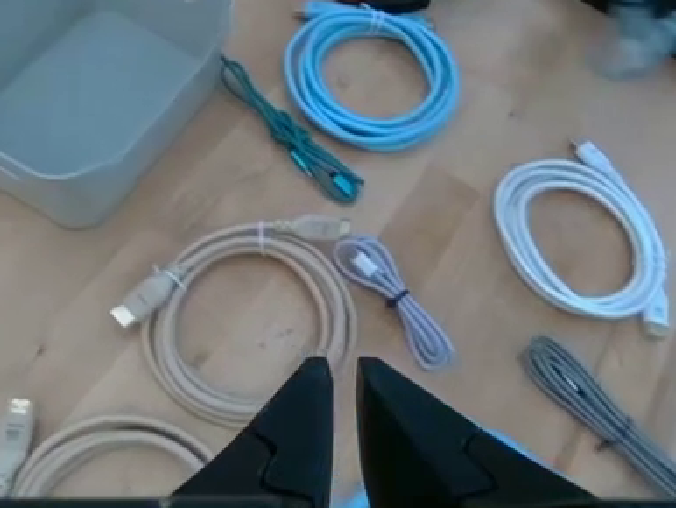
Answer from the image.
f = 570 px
(1) I want to touch the white connector at column 16, row 423. How should I move, in my own frame?
Solution: Left 17.3cm / down 14.2cm / forward 19.0cm.
(2) how to center the jaws on the grey bin at column 56, row 72? left or right, up or down, how much
Solution: Left 19.0cm / up 5.5cm.
(3) How deep is the grey bin at column 56, row 72 relative to the fingertips, in the gripper's pointing direction?
Solution: 36.5cm.
